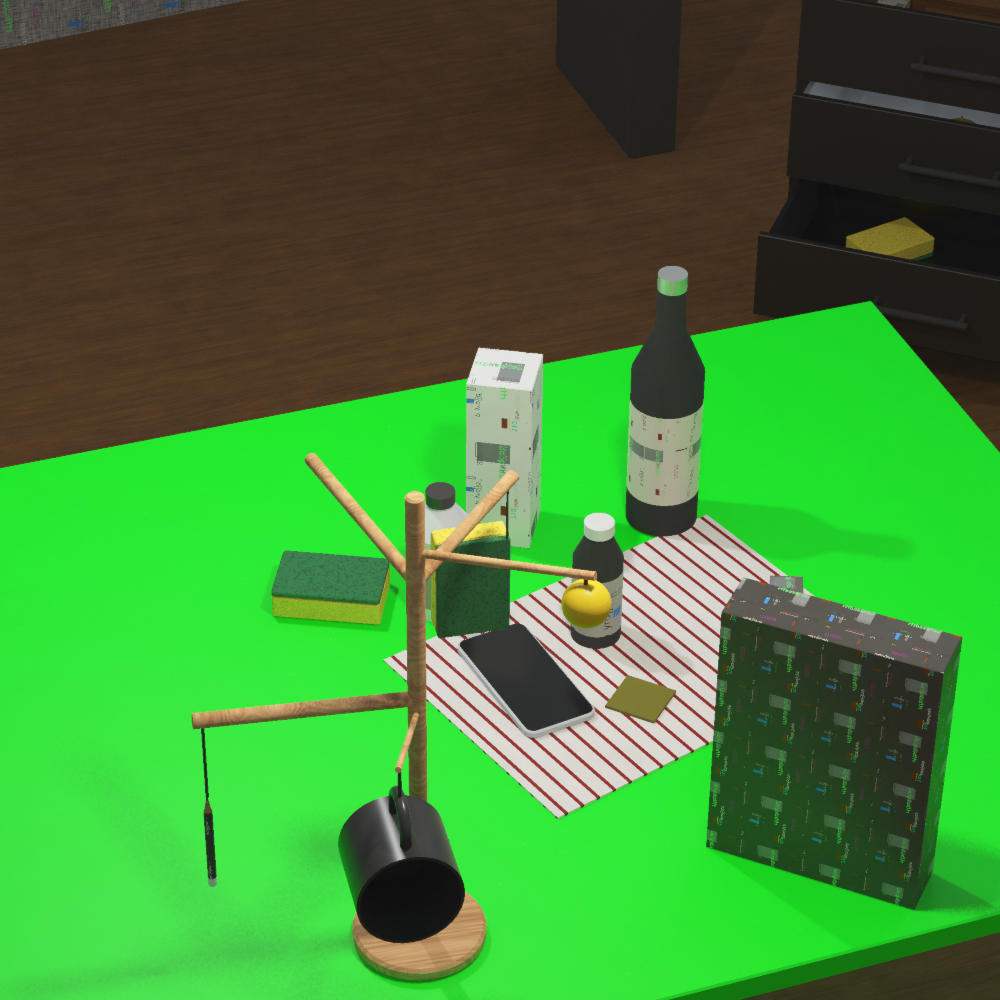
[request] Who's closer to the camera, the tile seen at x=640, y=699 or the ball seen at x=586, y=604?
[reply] ball
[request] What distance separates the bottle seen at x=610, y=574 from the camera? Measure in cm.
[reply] 293
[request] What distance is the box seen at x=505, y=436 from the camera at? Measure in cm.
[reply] 304
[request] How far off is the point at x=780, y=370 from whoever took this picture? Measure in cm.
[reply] 340
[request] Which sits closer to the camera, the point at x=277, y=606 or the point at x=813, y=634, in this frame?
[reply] point at x=813, y=634
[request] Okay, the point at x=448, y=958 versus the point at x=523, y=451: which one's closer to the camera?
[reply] point at x=448, y=958
